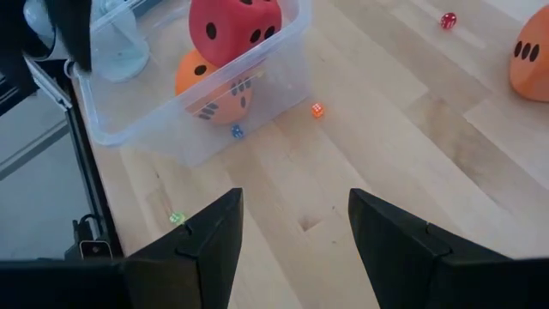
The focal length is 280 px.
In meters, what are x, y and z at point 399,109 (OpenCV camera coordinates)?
(0.160, -0.055, 0.355)

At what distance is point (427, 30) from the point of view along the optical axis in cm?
38.3

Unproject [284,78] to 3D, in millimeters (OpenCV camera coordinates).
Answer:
(12, -86, 323)

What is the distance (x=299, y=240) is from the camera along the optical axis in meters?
0.332

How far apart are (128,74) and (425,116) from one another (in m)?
0.485

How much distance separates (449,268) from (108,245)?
43.3cm

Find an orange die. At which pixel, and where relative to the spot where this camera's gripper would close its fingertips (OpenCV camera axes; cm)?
(222, 105), offset (-6.6, -7.0, 19.2)

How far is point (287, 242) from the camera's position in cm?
33.5

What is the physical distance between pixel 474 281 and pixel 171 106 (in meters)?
0.258

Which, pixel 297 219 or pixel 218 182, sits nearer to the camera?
pixel 297 219

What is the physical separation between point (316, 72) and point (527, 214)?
29.4 cm

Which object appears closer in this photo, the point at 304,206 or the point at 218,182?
the point at 304,206

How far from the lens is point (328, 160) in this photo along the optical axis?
357mm

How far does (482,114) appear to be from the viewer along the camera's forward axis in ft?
1.070

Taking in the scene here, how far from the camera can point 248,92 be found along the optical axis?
30.9cm

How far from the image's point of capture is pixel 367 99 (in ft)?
1.218

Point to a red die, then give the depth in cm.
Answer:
(233, 25), 28.9 cm

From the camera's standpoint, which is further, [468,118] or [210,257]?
[468,118]

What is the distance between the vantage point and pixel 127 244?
0.396 metres
